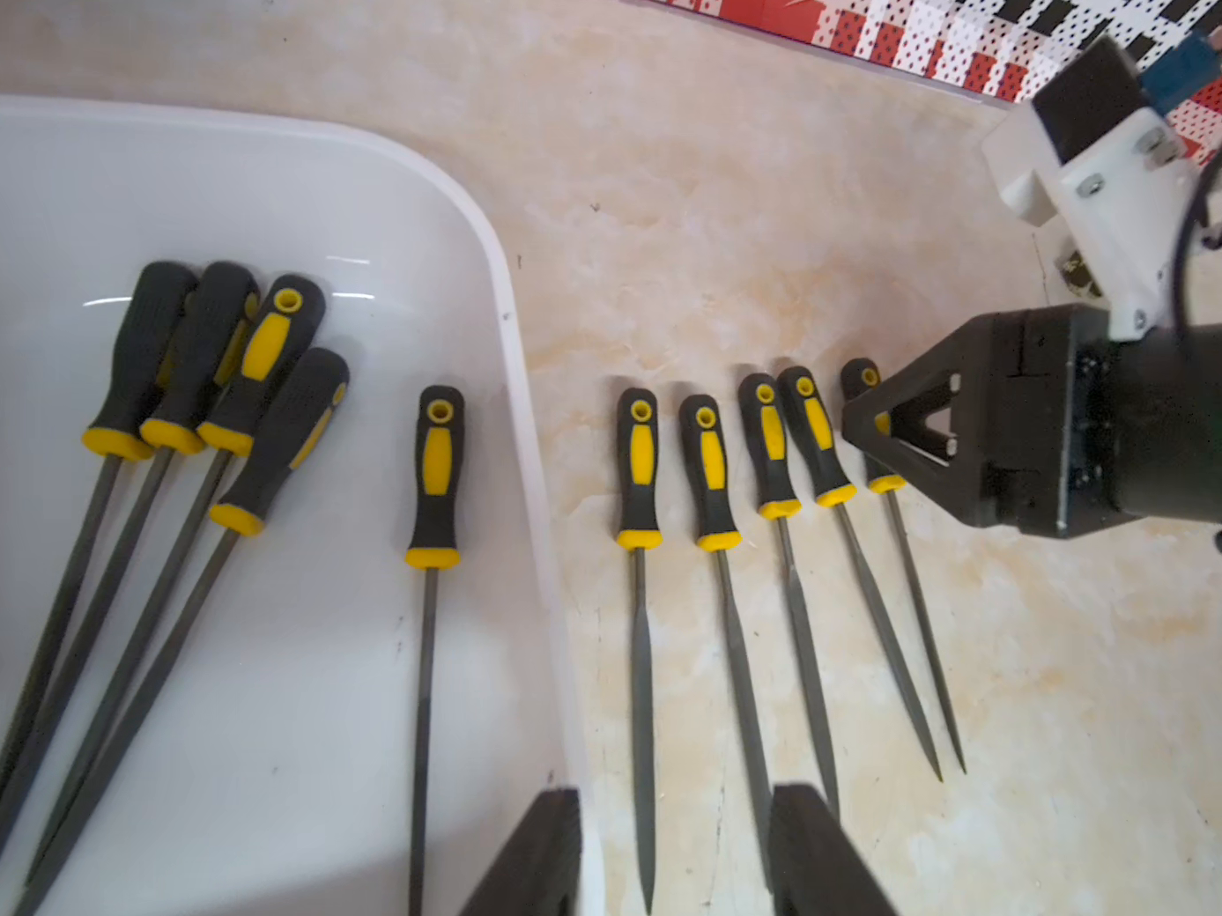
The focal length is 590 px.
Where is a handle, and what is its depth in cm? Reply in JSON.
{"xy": [166, 280], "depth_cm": 19.3}
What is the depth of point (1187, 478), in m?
0.17
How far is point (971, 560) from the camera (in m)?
0.29
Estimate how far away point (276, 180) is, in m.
0.19
